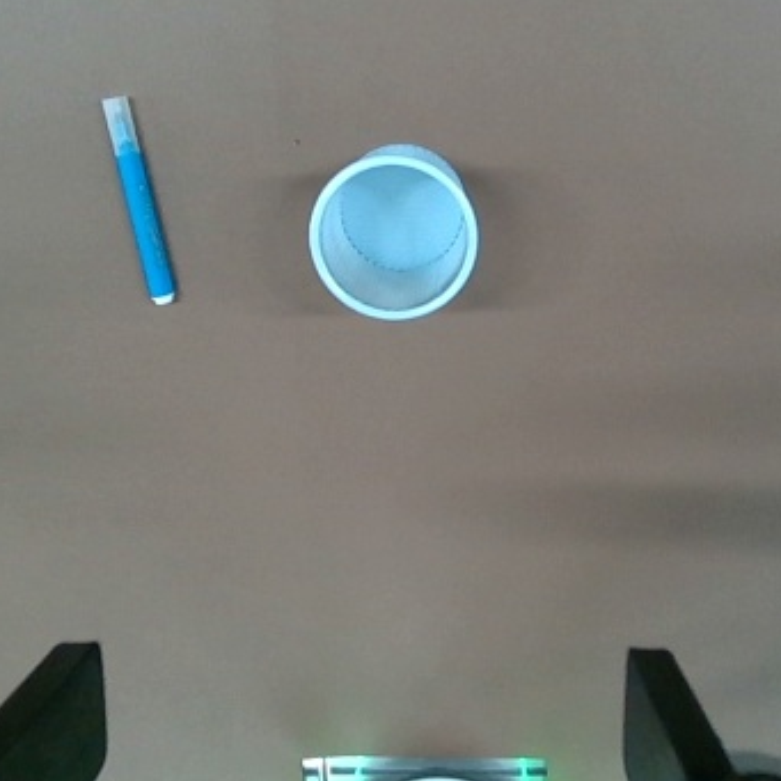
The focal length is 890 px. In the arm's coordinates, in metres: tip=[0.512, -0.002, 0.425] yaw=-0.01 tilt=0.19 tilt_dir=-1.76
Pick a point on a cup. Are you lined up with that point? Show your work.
Cup: pixel (395, 227)
Where the gripper would land: (432, 243)
Offset right in the image ≈ -0.023 m
Offset up in the image ≈ 0.010 m
Image right, in the arm's axes = (cos(yaw), sin(yaw)) = (cos(-0.01), sin(-0.01)) = (1.000, -0.010)
Image up, in the arm's axes = (-sin(yaw), cos(yaw)) = (0.010, 1.000)
Move = offset right × image right + offset up × image up = -0.023 × (1.000, -0.010) + 0.010 × (0.010, 1.000) = (-0.023, 0.010) m
Target = tip + move = (0.512, -0.002) + (-0.023, 0.010) = (0.489, 0.008) m
Distance to move = √((-0.023)² + 0.010²) = 0.025 m
Lined up (within 0.02 m)? 0.025 ≥ 0.02, so no
